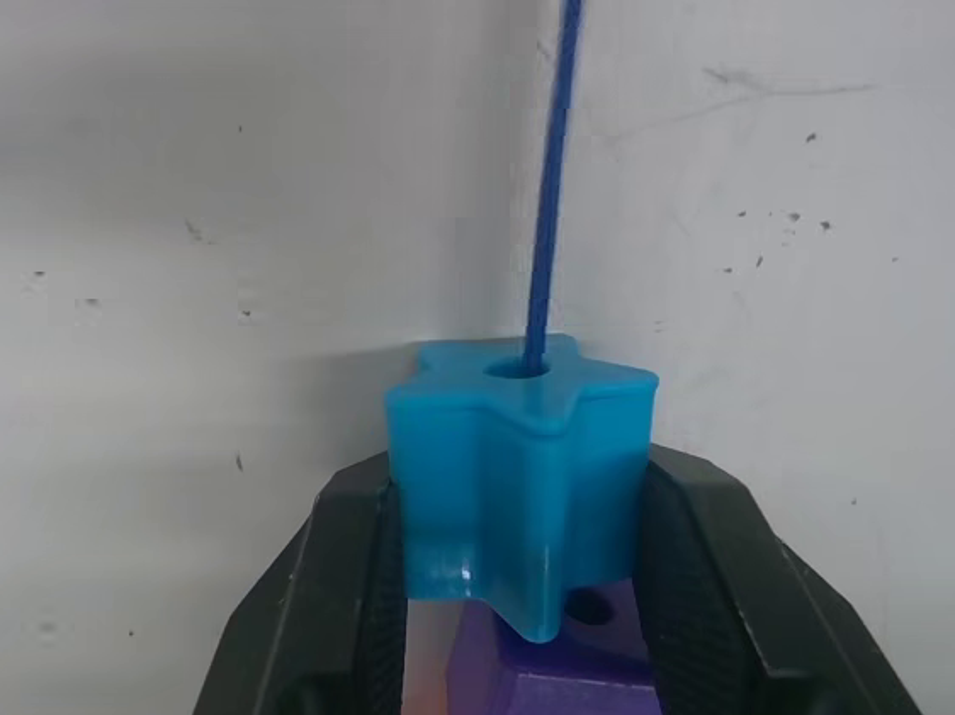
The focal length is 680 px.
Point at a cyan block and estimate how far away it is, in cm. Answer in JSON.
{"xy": [517, 471], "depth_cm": 7.5}
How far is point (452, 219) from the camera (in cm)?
9.2
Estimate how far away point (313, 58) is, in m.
0.08
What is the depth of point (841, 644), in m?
0.06
